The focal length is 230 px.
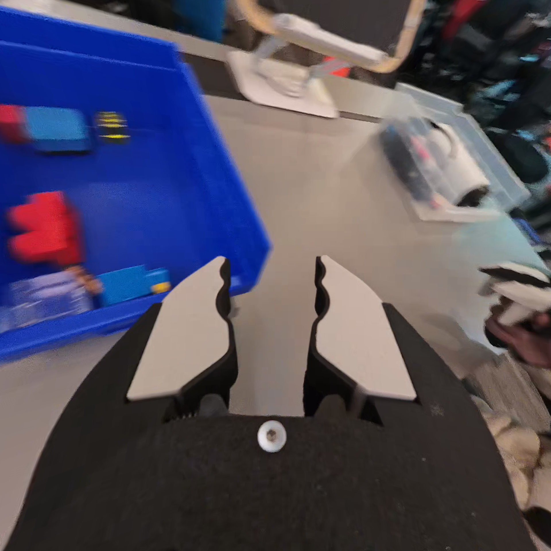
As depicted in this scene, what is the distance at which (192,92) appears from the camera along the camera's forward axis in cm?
25.6

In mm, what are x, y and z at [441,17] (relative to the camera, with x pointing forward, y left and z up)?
(2140, -1537, 2384)

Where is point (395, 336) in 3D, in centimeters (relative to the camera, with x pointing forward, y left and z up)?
(7.7, -4.0, -2.0)

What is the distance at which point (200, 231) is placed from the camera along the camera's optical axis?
0.295m

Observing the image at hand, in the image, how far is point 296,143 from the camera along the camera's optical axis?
44.4 cm

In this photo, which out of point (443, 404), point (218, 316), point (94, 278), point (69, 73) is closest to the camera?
point (443, 404)

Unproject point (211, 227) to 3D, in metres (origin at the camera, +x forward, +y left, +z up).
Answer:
(0.296, 0.082, 0.061)

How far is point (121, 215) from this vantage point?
0.268 meters

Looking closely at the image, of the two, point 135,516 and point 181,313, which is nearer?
point 135,516

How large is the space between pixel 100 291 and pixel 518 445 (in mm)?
587

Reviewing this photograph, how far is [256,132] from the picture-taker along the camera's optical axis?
416 millimetres

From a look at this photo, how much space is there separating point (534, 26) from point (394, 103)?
3.265 m

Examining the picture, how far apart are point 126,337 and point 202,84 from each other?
50.7cm

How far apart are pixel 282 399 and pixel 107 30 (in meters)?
0.428

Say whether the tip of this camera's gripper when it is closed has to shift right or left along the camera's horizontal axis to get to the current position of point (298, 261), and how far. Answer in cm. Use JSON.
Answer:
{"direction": "right", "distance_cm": 3.4}

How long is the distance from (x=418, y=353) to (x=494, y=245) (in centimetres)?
67.8

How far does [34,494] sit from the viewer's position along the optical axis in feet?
0.146

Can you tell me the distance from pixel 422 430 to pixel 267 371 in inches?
8.67

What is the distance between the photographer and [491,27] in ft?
6.618

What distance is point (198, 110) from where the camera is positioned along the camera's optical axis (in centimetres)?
25.3

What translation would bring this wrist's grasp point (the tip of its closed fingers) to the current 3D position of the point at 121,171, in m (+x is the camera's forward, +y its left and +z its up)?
(0.148, 0.192, 0.122)

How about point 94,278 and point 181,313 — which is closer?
point 181,313

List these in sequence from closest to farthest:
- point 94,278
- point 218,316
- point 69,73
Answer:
point 218,316 < point 94,278 < point 69,73

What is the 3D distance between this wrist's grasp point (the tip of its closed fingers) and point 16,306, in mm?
196

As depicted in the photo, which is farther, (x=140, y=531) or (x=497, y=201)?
(x=497, y=201)

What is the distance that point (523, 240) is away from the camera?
0.610 metres

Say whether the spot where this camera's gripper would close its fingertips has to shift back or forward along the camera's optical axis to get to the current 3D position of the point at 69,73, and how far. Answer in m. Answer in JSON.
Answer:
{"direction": "forward", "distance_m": 0.109}
